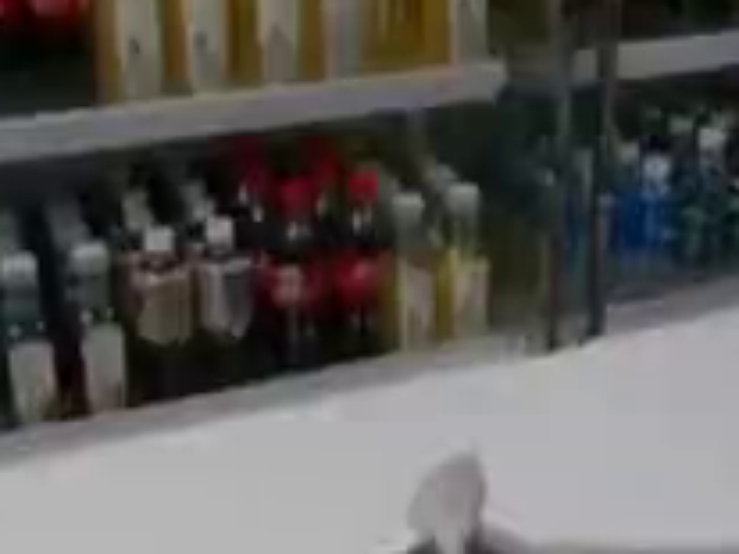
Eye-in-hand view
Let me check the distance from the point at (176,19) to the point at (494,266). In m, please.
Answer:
0.48 m
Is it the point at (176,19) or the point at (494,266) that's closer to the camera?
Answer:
The point at (176,19)
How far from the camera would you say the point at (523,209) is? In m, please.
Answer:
1.35 m
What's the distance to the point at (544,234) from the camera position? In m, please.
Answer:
1.32 m
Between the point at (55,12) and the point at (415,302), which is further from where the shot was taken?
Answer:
The point at (415,302)
